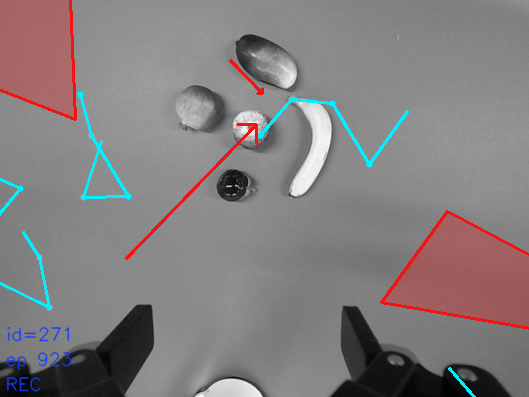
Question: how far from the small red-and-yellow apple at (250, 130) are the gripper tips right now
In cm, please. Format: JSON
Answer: {"value_cm": 44.6}

